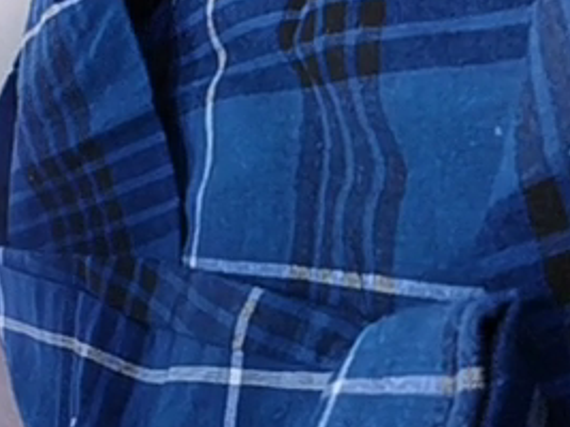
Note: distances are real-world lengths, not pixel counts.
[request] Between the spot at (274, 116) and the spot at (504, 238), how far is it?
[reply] 84 mm
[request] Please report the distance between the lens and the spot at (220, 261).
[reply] 183 mm
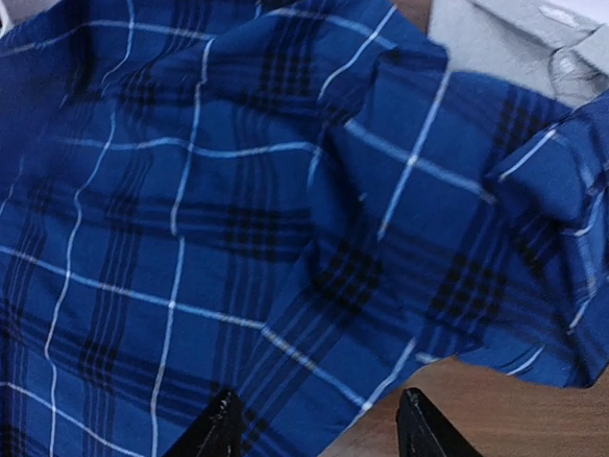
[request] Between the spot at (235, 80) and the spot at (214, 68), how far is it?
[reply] 19 mm
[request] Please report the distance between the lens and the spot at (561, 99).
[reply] 192 mm
